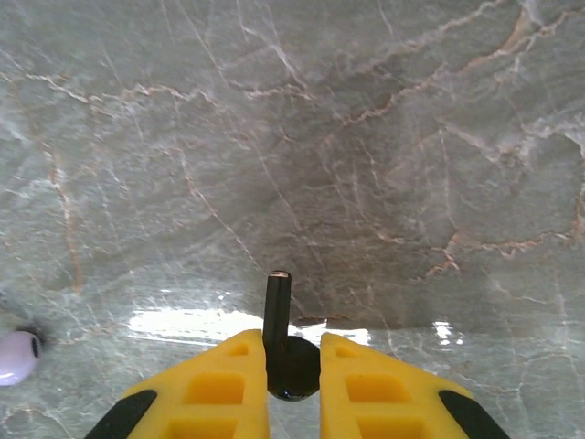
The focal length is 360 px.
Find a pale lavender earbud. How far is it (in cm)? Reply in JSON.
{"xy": [21, 347], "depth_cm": 11.0}
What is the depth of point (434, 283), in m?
0.096
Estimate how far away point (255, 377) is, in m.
0.068
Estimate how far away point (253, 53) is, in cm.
8.5
